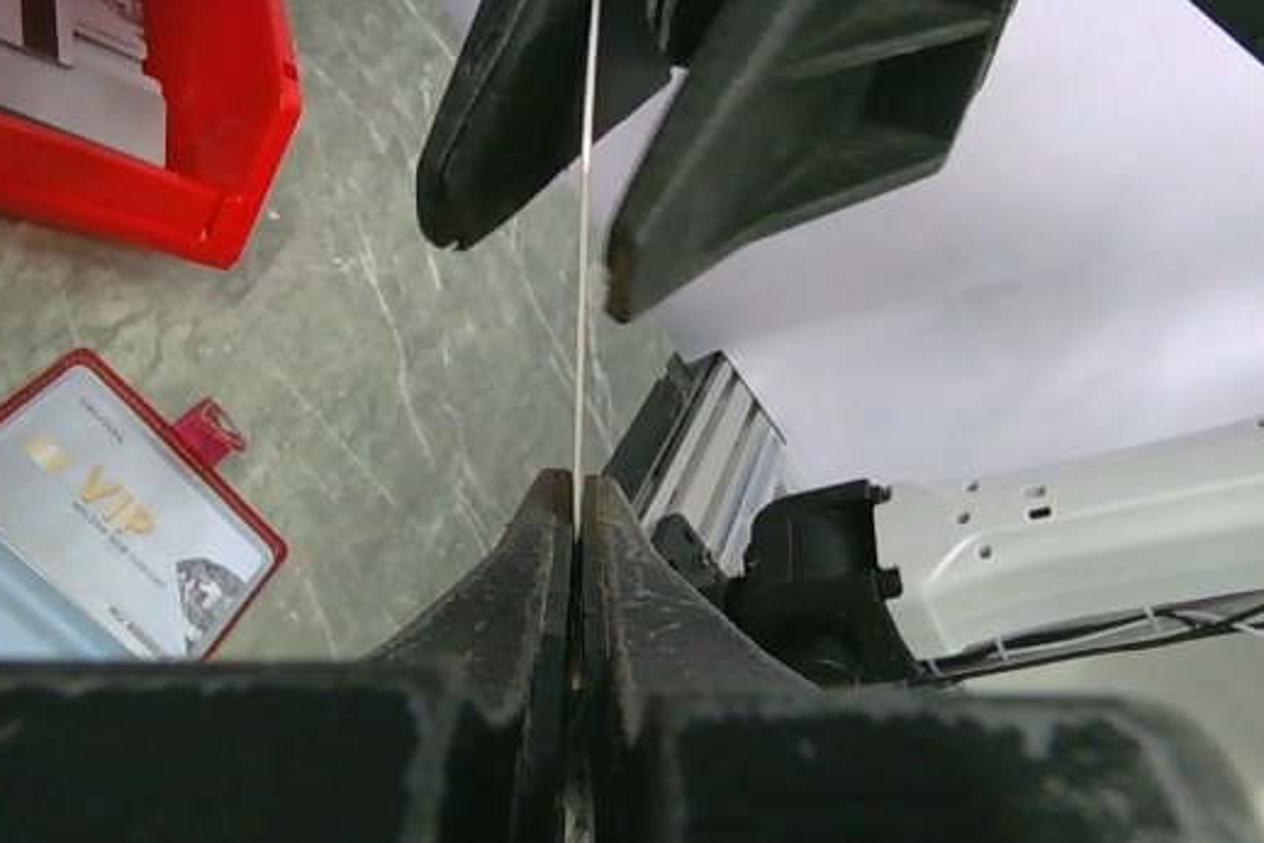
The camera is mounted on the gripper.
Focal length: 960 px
For my lab report, what is the width of the silver-white VIP card at column 74, row 483? Reply in plain English.
Answer:
roughly 0.056 m
Estimate how far from the lens the silver-white VIP card at column 74, row 483 is. Reply in plain English.
Answer:
It's roughly 0.293 m from the lens.
Before I go further, how long is the silver-white VIP card at column 74, row 483? Reply in plain English.
Answer:
around 0.093 m
